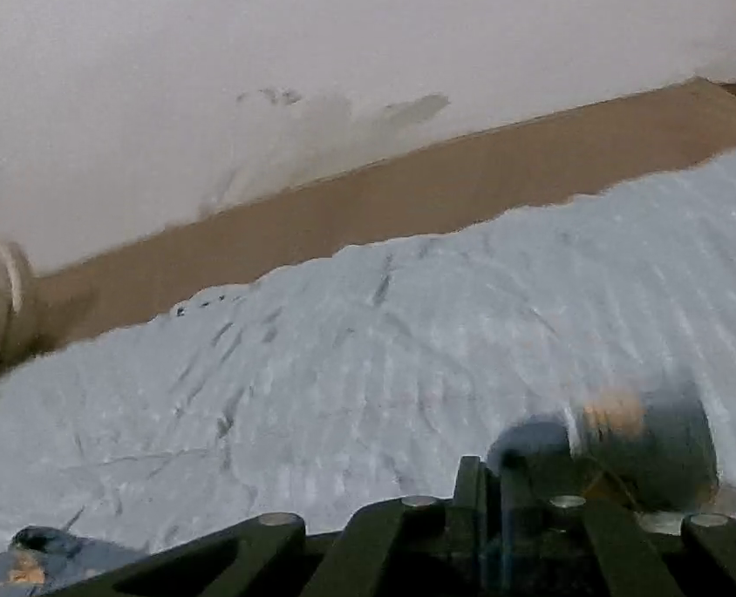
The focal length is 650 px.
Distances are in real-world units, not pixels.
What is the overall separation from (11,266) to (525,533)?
1.184 m

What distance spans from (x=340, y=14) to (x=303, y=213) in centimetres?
47.6

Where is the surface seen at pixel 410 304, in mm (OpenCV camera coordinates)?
(33, 5, 507)

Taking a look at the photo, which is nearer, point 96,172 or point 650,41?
point 650,41

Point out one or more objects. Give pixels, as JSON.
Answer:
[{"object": "blue fabric", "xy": [644, 439]}]

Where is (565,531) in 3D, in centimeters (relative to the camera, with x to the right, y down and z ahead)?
(3.0, 3.7, 9.4)

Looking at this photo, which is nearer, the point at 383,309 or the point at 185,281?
the point at 383,309

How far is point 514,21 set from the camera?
127.1 cm

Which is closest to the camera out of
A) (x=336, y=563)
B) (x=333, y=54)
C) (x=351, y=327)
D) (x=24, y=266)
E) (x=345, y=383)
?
(x=336, y=563)

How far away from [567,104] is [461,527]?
53.64 inches

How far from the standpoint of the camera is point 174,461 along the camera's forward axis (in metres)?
0.453

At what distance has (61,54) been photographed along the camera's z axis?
1.547 metres

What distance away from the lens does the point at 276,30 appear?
1403 mm

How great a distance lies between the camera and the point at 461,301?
1.577 feet

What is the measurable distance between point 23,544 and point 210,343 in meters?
0.296

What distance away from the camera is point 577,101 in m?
1.311

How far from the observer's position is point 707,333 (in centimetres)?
33.4

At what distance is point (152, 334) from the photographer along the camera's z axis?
2.384 ft
